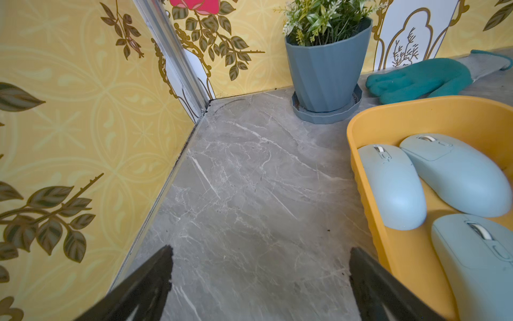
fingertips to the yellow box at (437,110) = 22 centimetres right, 3 centimetres up, 16 centimetres forward
